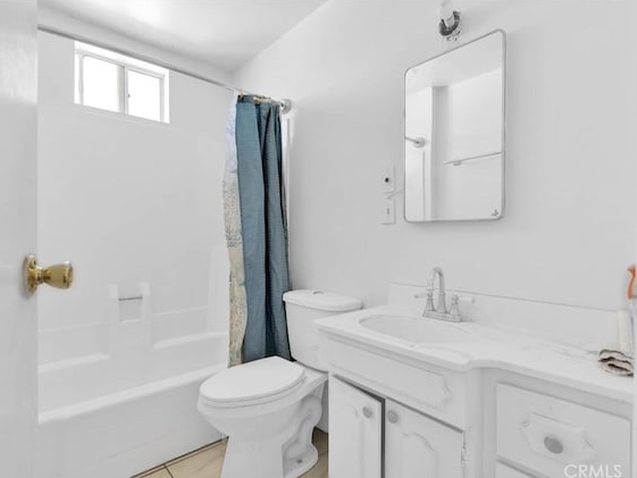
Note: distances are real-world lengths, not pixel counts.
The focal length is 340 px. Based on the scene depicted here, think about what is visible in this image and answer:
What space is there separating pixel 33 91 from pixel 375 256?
135 cm

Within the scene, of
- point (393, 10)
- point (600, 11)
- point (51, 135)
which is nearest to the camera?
point (600, 11)

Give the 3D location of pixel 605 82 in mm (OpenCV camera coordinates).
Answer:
(830, -454, 1020)

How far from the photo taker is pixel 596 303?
3.42ft

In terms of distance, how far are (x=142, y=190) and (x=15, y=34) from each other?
1917 millimetres

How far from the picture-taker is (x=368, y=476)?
116 centimetres

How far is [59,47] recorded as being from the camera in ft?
6.22

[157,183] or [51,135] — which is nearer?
[51,135]

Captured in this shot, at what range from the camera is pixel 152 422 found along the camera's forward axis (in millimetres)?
1639

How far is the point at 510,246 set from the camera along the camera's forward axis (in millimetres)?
1218

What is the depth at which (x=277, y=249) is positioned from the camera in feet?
6.58

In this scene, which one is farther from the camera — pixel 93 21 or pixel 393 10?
pixel 93 21

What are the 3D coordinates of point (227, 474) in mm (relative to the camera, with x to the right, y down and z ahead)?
(-398, 1026, 1485)

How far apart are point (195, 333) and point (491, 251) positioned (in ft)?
6.62

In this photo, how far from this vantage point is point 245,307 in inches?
74.0

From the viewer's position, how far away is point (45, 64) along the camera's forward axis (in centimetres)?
186

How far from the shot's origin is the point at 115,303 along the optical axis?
208cm

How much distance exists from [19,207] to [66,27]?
2.08 meters

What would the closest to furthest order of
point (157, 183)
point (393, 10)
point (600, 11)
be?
point (600, 11) < point (393, 10) < point (157, 183)

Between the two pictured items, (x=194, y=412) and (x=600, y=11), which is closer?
(x=600, y=11)

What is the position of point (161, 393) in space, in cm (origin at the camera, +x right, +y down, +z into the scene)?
(-77, 76, 167)

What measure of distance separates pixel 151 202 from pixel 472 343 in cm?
210

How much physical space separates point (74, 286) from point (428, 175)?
2047 millimetres
